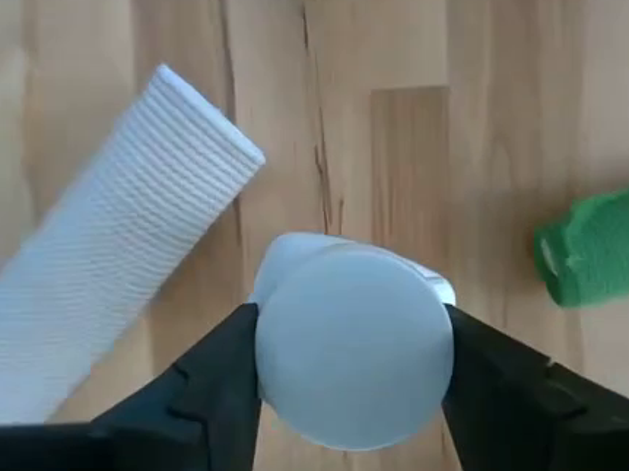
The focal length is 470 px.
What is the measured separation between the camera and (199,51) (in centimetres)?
20.0

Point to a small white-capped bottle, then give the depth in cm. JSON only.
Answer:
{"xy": [353, 341], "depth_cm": 8.5}

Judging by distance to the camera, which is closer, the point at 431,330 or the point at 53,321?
the point at 431,330

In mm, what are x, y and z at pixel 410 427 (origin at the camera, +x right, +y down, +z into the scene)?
(18, 35, 87)

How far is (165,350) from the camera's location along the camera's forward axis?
0.205 metres

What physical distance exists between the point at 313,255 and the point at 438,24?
142 mm

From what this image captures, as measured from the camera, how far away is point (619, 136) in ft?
0.599

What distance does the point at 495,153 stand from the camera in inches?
7.39

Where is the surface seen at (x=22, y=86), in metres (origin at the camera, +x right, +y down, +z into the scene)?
(-0.129, -0.066, 0.208)

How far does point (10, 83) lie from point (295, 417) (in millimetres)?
206

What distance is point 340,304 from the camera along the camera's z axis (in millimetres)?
85

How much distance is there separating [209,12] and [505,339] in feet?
0.584

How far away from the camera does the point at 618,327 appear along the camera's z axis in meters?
0.185

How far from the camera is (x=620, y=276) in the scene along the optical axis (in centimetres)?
16.3

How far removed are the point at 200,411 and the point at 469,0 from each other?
0.613 ft

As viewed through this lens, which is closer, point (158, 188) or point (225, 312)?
point (158, 188)

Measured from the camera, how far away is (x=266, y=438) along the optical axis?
0.201 m

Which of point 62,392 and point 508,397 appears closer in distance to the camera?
point 508,397
